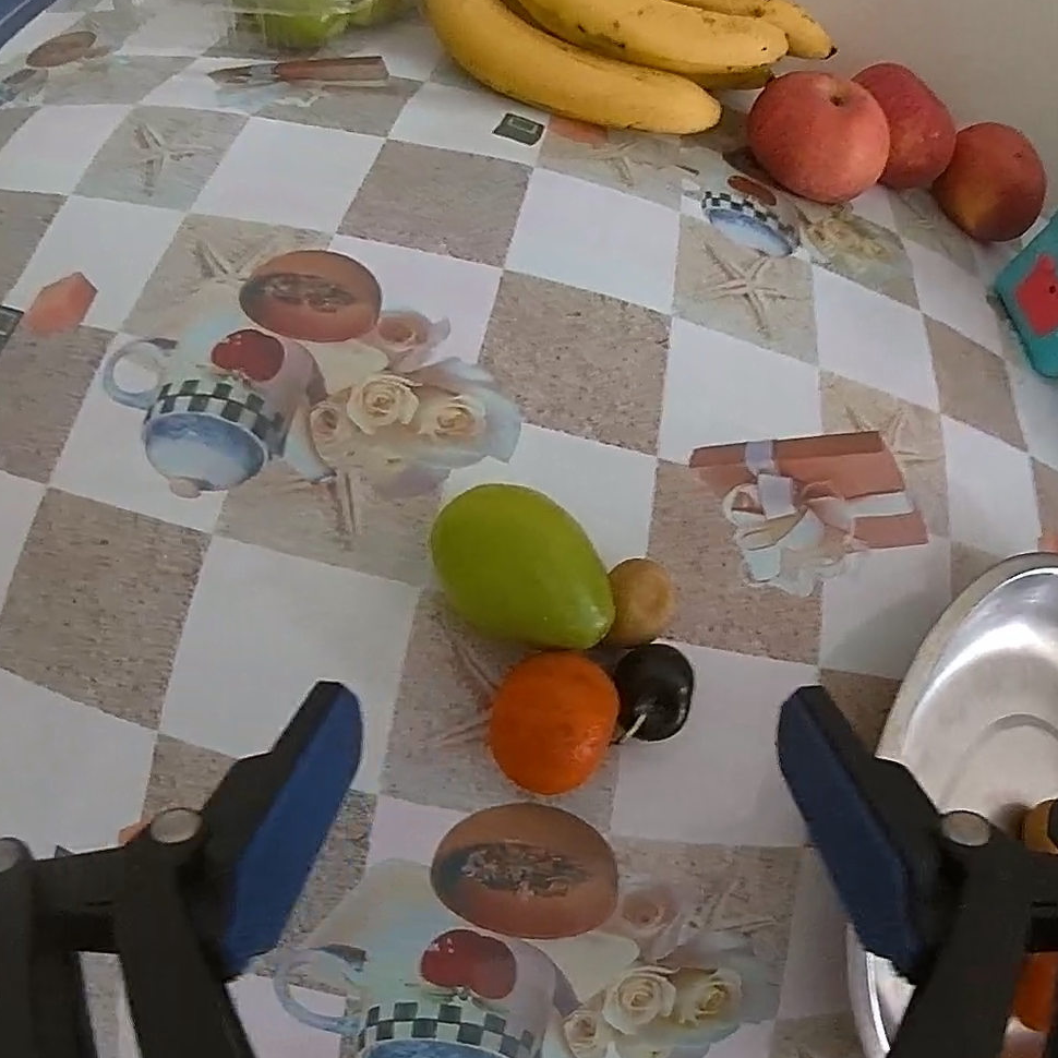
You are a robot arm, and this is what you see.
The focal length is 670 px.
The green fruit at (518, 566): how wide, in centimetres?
4.0 cm
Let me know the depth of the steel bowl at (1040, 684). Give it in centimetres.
23.0 cm
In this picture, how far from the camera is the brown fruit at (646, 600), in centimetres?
18.3 cm
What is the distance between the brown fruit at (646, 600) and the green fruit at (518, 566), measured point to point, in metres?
0.039 m
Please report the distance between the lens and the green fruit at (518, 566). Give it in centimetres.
16.8 cm
